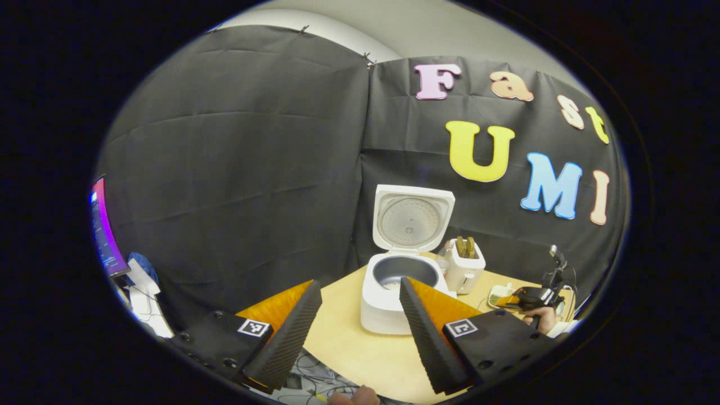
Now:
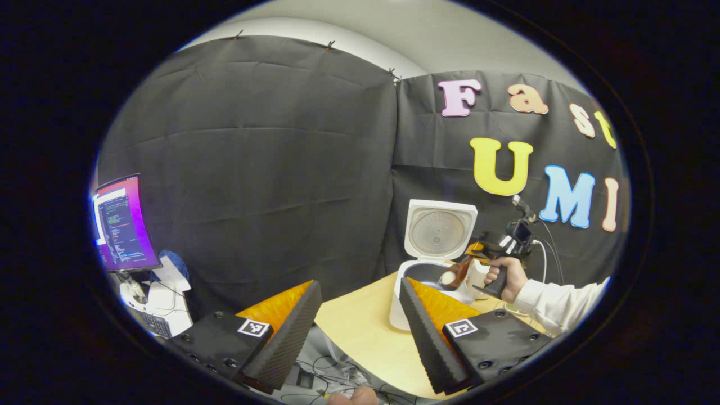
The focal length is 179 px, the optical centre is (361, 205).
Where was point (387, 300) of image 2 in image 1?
[356, 299]
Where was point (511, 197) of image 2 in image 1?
[489, 183]
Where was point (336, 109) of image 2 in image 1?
[300, 91]
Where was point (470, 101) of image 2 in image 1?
[448, 85]
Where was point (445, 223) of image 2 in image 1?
[418, 211]
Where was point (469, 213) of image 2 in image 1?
[445, 200]
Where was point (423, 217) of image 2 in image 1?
[393, 204]
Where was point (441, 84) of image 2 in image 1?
[417, 68]
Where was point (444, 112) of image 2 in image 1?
[419, 95]
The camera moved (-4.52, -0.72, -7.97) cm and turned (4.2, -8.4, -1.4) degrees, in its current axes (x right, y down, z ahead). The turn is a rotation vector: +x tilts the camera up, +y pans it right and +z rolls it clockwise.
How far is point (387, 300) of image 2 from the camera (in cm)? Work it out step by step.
Same point in image 1: (356, 299)
Lens distortion: too large to triangulate
Depth by eye: about 62.1 cm
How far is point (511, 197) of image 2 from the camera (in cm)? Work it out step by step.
Same point in image 1: (489, 183)
Lens distortion: too large to triangulate
Depth by eye: about 69.5 cm
